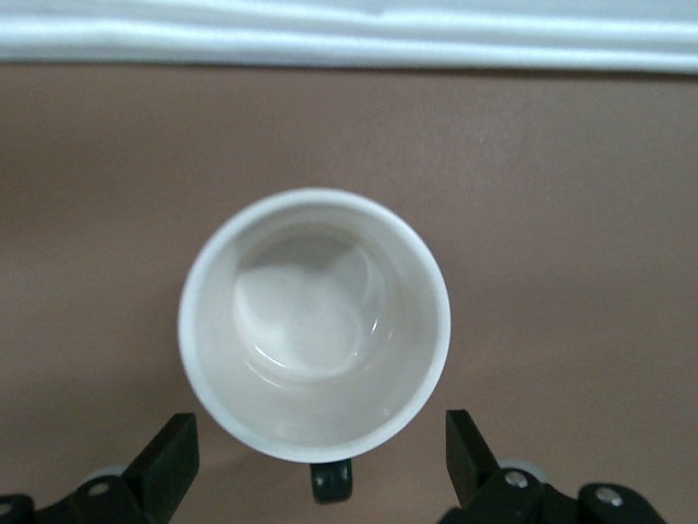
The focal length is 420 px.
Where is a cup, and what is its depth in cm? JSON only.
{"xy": [316, 311], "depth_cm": 22.6}
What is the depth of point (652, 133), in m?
0.252
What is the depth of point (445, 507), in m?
0.237
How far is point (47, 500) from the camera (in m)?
0.213
